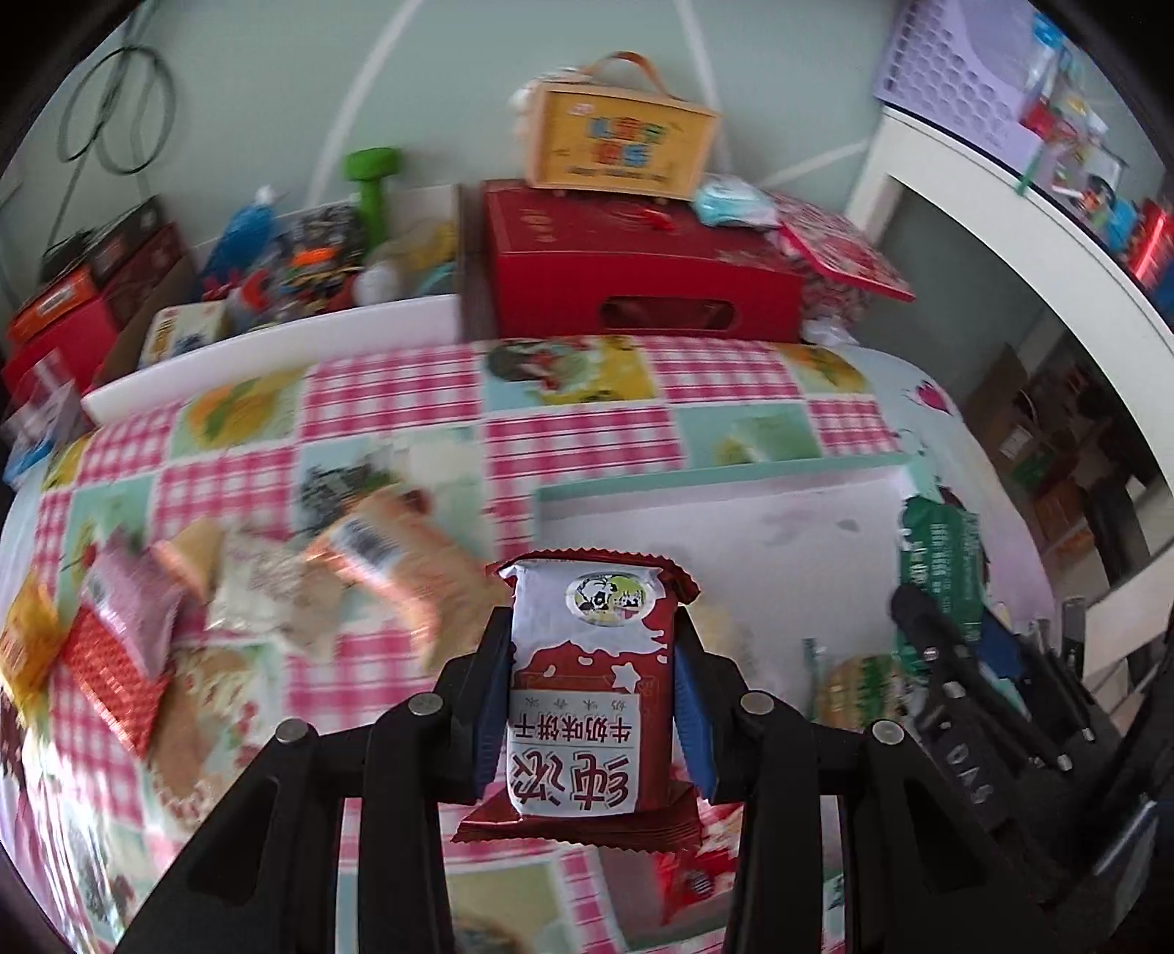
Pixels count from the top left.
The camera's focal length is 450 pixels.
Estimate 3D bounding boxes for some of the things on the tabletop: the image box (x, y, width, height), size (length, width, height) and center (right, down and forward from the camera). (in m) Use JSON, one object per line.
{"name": "clear plastic packet", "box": [205, 529, 140, 133], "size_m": [0.080, 0.054, 0.017], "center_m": [-0.167, 0.059, 0.191]}

